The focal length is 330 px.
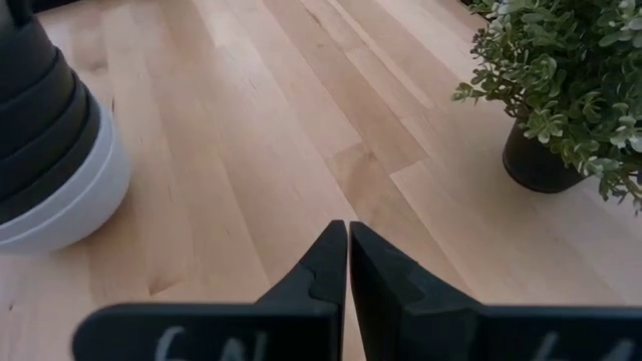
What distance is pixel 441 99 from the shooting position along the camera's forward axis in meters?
0.359

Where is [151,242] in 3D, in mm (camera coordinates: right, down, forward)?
(-156, 58, 301)

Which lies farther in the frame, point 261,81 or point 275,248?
point 261,81

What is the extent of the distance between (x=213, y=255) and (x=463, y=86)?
0.243 m

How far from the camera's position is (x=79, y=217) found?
237mm

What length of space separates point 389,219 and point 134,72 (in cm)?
38.1

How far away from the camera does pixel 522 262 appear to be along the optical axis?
263 millimetres

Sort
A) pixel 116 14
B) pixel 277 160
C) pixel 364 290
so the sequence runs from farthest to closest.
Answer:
pixel 116 14, pixel 277 160, pixel 364 290

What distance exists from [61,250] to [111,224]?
0.161ft

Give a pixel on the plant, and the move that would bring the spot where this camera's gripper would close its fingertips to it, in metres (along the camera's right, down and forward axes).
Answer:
(562,81), offset (0.129, -0.075, 0.075)

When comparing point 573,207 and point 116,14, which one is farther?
point 116,14

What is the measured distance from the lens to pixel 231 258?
0.287 metres

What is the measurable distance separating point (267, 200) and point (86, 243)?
177 millimetres

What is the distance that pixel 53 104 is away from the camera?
0.211 metres

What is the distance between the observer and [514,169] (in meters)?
0.296

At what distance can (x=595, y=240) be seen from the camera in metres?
0.267

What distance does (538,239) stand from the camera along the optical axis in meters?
0.272

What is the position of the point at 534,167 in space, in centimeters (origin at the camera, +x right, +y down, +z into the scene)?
(18.4, -1.0, 27.7)
